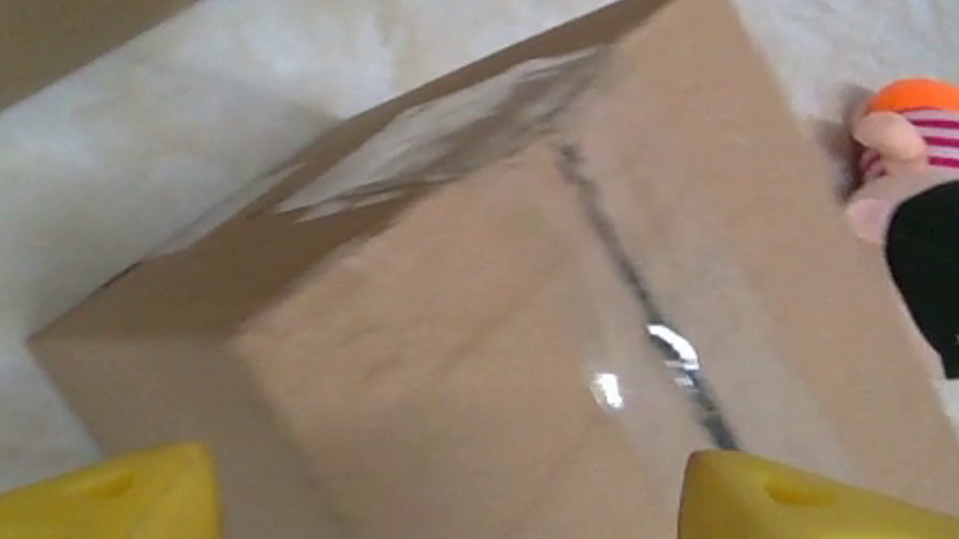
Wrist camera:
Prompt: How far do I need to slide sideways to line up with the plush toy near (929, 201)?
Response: right by 24.7 cm

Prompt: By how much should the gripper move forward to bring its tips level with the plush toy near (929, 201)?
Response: 32.5 cm

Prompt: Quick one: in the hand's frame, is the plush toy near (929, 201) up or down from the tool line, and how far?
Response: down by 13.5 cm

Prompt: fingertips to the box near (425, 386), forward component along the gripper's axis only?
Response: 3.3 cm

